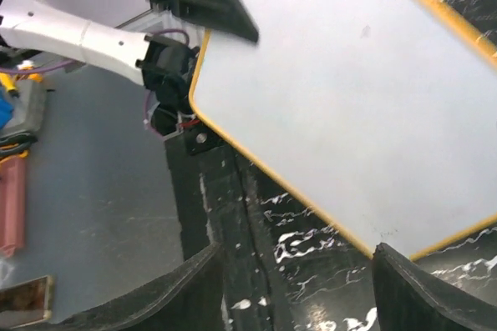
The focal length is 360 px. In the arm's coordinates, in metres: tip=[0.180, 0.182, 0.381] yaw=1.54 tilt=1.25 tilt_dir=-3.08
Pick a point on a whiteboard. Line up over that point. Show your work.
Whiteboard: at (374, 104)
Where the gripper would land: (366, 311)
Error right in the picture ~ 0.039 m
Error up in the picture ~ 0.168 m
Picture right, in the arm's axes = (cos(yaw), sin(yaw)) = (cos(1.54), sin(1.54)) = (0.031, 1.000)
Picture up, in the arm's axes = (-sin(yaw), cos(yaw)) = (-1.000, 0.031)
Move = error right * picture right + error up * picture up = 0.039 * (0.031, 1.000) + 0.168 * (-1.000, 0.031) = (-0.167, 0.044) m
New position = tip + move = (0.180, 0.182) + (-0.167, 0.044) = (0.013, 0.226) m
Length of the move = sqrt((-0.167)**2 + 0.044**2) = 0.173 m
Lined up to begin with (within 0.02 m)? 0.173 >= 0.02, so no
